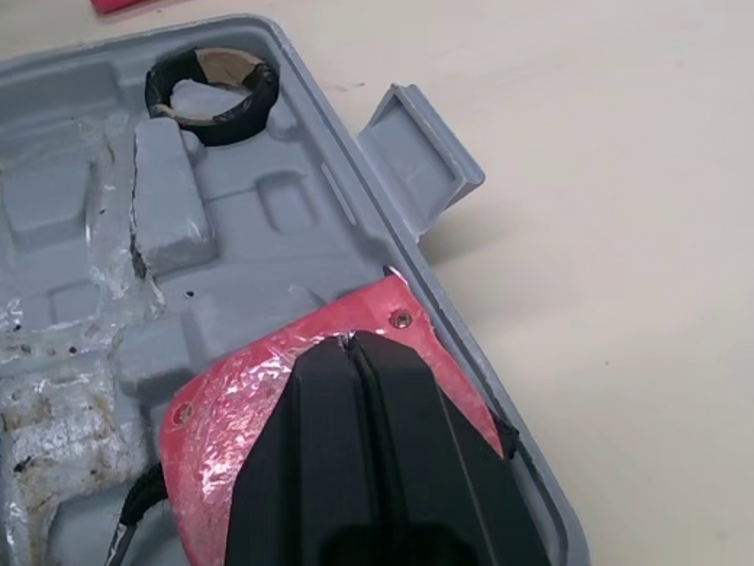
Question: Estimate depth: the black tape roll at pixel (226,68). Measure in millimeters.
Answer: 201 millimeters.

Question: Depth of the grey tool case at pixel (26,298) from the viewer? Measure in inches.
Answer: 6.3 inches.

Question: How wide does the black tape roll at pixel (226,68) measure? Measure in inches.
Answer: 1.7 inches.

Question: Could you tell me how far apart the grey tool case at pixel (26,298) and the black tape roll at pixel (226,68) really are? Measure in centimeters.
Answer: 10.5 centimeters.

